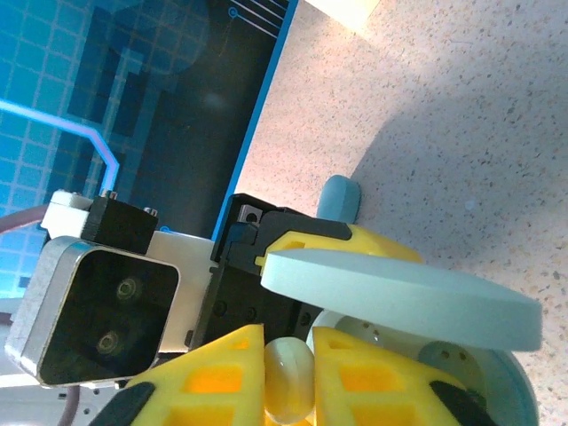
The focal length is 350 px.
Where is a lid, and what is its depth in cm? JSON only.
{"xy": [419, 299], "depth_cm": 5.5}
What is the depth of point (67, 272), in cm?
10.1
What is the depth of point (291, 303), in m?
0.165
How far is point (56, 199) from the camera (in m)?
0.135
